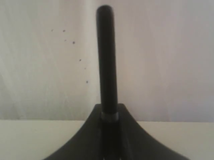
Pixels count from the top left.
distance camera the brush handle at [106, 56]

Depth: 8.8cm.

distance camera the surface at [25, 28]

Depth: 77.2cm.

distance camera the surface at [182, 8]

Depth: 55.8cm.

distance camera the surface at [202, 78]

Depth: 59.0cm.

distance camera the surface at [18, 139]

Depth: 64.5cm.

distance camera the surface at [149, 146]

Depth: 6.8cm.

